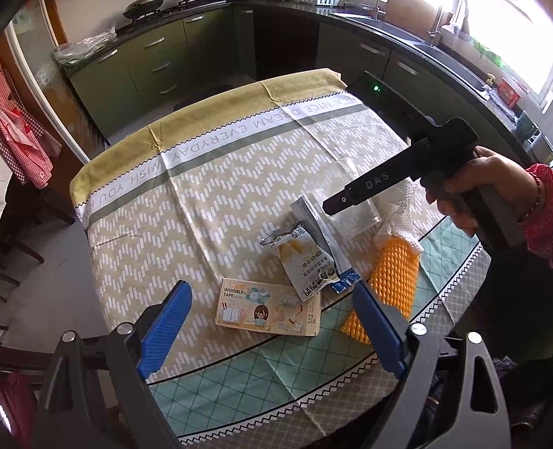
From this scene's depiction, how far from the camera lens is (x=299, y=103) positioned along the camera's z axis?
0.404 metres

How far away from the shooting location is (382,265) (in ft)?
0.803

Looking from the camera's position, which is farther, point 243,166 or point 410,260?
point 243,166

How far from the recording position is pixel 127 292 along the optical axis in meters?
0.242

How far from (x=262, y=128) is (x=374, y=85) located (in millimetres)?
248

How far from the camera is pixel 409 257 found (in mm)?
242

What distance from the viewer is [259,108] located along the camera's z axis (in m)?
0.393

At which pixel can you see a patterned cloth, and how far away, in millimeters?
(237, 176), 321 millimeters

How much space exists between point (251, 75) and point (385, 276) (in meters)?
1.826

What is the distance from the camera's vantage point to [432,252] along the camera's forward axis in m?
0.272

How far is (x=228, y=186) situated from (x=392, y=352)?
0.291m

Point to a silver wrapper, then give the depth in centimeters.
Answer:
(309, 215), 26.2 centimeters

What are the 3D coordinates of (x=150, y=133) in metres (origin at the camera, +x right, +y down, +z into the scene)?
(-0.236, -0.172, 0.342)

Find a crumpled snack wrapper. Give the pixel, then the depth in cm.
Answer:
(302, 262), 23.7 cm

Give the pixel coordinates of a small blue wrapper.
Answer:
[343, 283]

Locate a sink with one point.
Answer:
(411, 32)

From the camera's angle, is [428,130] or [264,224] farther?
[264,224]

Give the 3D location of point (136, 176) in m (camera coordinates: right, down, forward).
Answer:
(-0.242, -0.083, 0.323)

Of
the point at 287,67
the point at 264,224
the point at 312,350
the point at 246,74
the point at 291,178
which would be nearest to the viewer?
the point at 312,350

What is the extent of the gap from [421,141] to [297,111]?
308 mm

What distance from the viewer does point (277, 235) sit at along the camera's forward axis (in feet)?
0.871

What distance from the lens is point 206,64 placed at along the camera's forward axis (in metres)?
1.358
